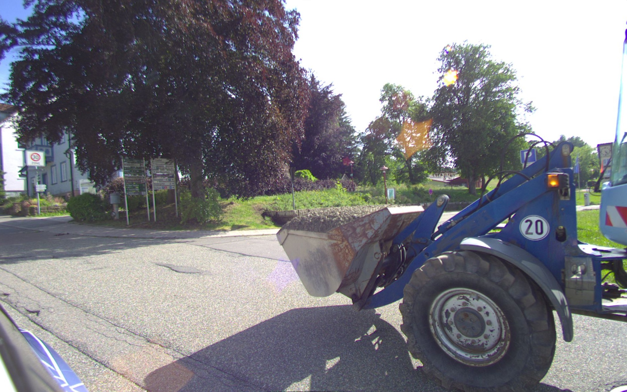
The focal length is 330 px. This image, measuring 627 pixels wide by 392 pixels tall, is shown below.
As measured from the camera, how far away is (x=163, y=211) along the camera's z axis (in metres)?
15.6

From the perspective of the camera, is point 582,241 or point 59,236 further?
point 59,236

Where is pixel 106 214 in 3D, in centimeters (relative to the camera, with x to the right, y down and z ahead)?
(-930, 86, 1496)

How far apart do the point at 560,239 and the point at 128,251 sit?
906cm

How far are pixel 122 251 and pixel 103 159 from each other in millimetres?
7824

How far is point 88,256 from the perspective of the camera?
7.98 metres

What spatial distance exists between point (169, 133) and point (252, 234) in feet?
15.2

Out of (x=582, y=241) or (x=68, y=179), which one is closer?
(x=582, y=241)

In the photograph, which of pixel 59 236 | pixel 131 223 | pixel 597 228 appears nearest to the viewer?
pixel 597 228

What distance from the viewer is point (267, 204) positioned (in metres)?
18.0

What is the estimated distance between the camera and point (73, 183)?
2381 cm

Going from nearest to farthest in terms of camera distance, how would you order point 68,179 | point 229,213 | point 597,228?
point 597,228
point 229,213
point 68,179

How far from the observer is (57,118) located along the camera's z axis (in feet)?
45.0

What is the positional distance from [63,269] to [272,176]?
27.7 ft

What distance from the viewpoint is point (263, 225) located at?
14764 millimetres

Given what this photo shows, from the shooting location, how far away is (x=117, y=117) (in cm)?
1142

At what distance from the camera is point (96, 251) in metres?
8.59

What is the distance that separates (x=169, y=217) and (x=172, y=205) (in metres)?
2.24

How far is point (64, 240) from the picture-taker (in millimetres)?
10555

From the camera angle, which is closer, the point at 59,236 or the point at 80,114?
the point at 59,236

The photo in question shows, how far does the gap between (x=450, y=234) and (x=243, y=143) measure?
10.9 m

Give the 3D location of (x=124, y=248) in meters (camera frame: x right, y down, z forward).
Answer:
(-5.10, 1.44, 9.03)

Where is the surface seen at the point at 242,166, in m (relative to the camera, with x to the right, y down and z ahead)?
(-2.99, -1.26, 14.73)
